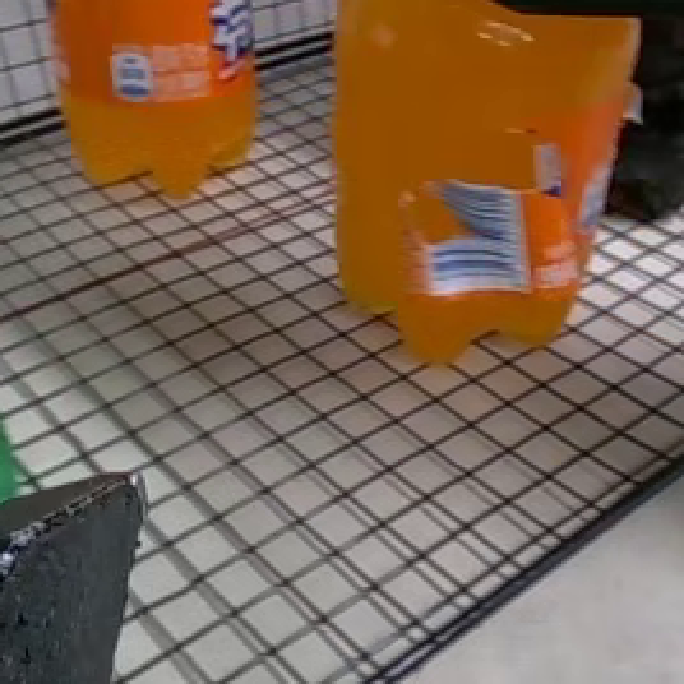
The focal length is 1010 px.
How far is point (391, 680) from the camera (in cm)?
18.8
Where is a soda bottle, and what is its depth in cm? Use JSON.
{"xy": [481, 111], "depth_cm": 20.6}
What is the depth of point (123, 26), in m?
0.276
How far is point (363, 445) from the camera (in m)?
0.239
